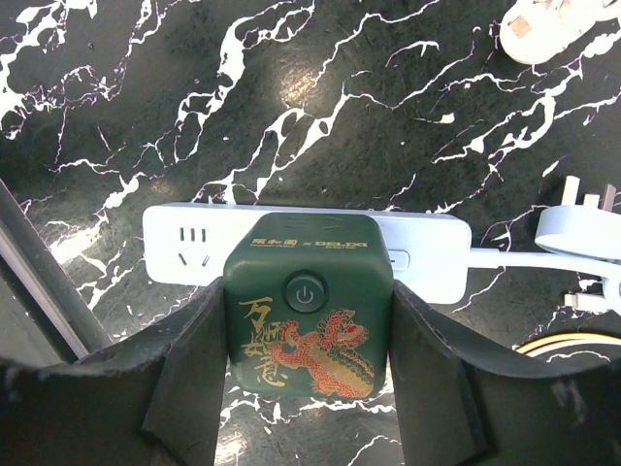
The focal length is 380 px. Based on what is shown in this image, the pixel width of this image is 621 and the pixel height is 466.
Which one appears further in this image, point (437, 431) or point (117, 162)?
point (117, 162)

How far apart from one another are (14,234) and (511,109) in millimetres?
320

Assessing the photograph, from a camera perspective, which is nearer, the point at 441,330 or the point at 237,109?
the point at 441,330

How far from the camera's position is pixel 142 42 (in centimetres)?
21.5

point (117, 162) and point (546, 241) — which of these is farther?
point (117, 162)

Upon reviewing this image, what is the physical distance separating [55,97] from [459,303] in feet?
0.892

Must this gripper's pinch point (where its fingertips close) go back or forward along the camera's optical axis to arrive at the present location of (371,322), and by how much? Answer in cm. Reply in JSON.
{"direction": "back", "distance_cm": 2.4}

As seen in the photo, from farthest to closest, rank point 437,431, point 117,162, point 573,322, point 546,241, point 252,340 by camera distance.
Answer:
point 117,162 > point 573,322 > point 546,241 > point 252,340 > point 437,431

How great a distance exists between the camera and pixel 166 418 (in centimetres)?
7.3

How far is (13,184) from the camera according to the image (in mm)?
247

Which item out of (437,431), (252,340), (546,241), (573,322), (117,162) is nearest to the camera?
(437,431)

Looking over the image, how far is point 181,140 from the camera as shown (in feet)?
0.733

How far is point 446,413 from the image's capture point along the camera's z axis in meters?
0.073

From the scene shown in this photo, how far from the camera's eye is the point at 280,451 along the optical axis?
26.0 centimetres

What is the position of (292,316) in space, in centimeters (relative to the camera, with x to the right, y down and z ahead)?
(-0.7, 2.6, 12.6)

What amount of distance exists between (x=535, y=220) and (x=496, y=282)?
4.0 cm

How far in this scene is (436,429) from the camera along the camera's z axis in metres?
0.079

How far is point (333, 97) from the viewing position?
0.206 m

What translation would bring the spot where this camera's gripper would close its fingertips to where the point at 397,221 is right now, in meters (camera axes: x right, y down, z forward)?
(0.043, -0.027, 0.038)

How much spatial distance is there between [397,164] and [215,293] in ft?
0.422

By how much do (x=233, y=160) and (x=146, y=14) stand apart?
0.094 m

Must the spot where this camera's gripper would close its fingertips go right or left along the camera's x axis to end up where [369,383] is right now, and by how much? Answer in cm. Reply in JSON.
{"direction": "right", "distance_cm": 2.1}

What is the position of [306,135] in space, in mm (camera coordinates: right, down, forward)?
(-5, -57, 212)

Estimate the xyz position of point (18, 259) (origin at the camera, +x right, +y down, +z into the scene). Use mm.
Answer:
(-207, 16, 263)

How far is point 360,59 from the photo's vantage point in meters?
0.200

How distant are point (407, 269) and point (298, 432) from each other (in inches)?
5.66

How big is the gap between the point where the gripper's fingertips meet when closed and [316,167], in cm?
8.8
